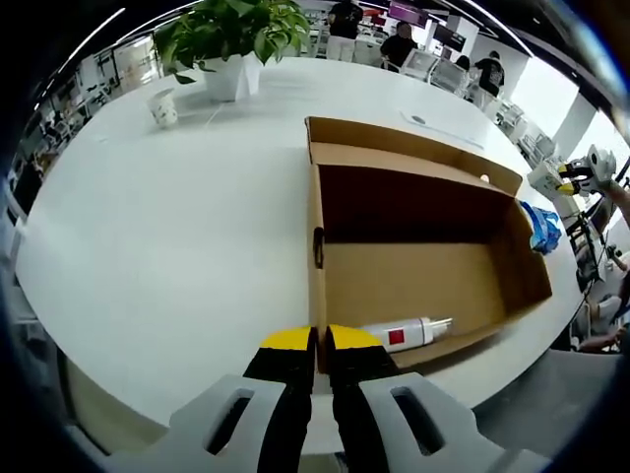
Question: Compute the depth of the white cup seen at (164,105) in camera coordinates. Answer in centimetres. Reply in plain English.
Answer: The white cup seen at (164,105) sits about 29.0 centimetres away.

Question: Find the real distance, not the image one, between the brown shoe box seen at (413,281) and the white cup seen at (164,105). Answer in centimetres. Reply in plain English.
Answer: I get 56.3 centimetres.

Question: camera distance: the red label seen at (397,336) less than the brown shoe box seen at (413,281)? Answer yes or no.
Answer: Yes.

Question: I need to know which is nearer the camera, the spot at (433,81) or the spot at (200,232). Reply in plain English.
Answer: Looks like the spot at (200,232).

